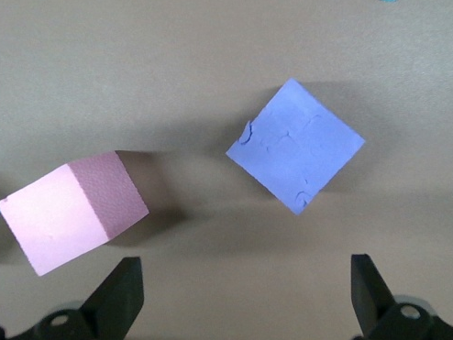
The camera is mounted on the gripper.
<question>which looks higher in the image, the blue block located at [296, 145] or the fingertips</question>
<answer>The blue block located at [296, 145].</answer>
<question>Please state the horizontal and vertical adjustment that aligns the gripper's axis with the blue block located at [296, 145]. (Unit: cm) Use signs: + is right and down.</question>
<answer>2.7, -4.5</answer>
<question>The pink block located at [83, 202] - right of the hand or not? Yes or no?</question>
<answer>No.</answer>
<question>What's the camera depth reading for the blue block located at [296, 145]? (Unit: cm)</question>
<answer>21.4</answer>
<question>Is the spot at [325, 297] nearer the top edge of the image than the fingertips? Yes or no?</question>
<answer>No.</answer>
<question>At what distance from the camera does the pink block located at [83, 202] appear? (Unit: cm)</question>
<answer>23.5</answer>
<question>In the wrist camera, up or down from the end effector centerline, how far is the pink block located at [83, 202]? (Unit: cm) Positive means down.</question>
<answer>-0.3</answer>
